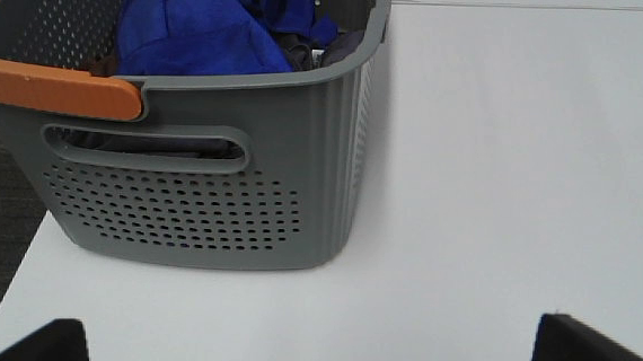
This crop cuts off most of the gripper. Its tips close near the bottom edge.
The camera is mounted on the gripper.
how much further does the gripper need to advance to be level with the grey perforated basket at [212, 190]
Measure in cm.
22.9 cm
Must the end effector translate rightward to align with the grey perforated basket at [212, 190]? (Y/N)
N
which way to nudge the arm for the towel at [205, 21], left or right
left
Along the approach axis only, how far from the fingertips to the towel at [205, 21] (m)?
0.434 m
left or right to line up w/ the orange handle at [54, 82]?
left
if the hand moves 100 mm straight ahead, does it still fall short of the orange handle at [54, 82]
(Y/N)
Y
